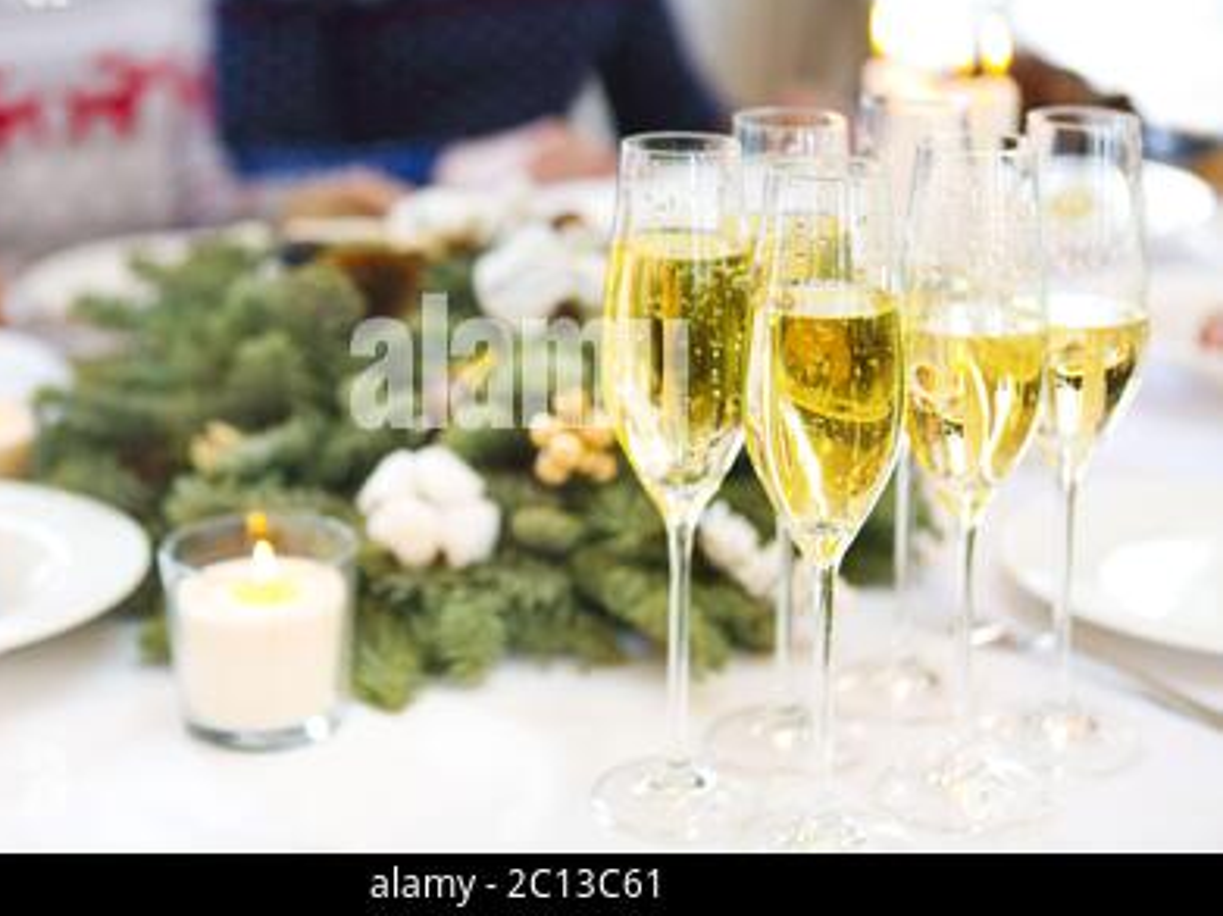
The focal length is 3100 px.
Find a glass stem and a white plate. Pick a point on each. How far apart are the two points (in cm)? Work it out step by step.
Glass stem: pixel (680, 636), depth ≈ 103.3 cm
White plate: pixel (101, 270), depth ≈ 166.5 cm
Offset across the image ≈ 31.6 cm
Depth offset = 166.5 - 103.3 = 63.2 cm
Total distance = √(offset across the image² + depth offset²) = √(31.6² + 63.2²) = 70.7 cm
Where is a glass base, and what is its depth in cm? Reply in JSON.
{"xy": [968, 789], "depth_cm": 103.6}
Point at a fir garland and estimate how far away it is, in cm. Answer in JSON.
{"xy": [320, 461], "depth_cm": 122.8}
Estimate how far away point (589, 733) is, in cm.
108.6
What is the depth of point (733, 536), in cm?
113.1
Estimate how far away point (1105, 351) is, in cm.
106.0
